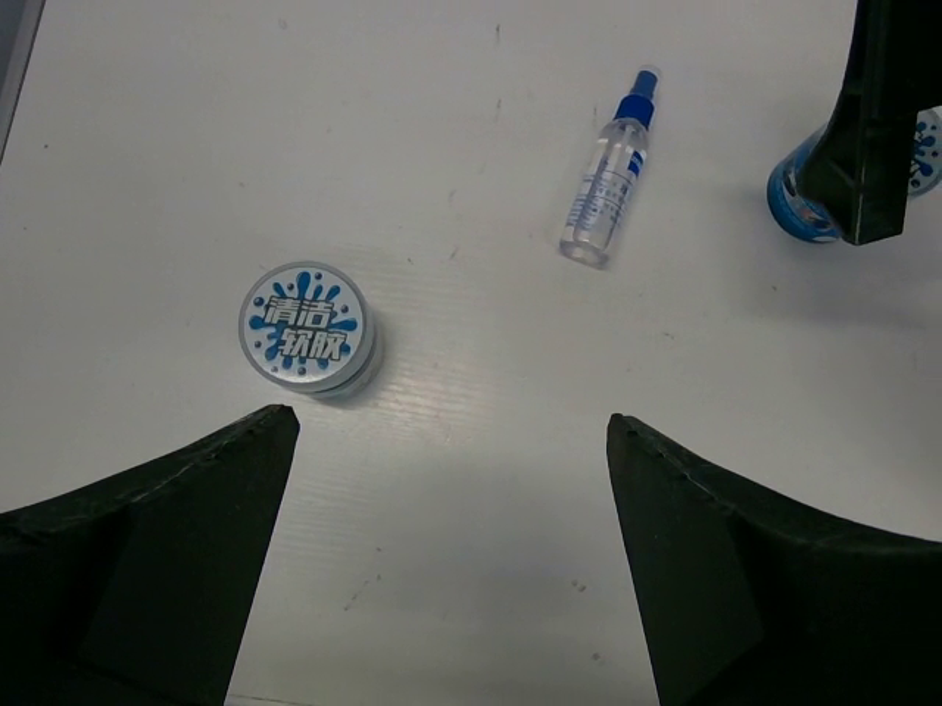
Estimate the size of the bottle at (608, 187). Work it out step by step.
Real size ~ 13.2 cm
Opposite edges: (580, 260), (654, 68)
Apparent size = sqrt((654 - 580)**2 + (260 - 68)**2) = 206 px
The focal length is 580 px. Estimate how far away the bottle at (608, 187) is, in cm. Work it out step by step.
Distance = focal length * real size / apparent size = 580 * 13.2 / 206 = 37.2 cm
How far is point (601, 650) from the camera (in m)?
0.330
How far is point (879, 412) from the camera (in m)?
0.358
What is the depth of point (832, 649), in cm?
5.9
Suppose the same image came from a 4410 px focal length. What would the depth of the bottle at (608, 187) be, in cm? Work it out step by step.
Distance = focal length * real size / apparent size = 4410 * 13.2 / 206 = 282.6 cm
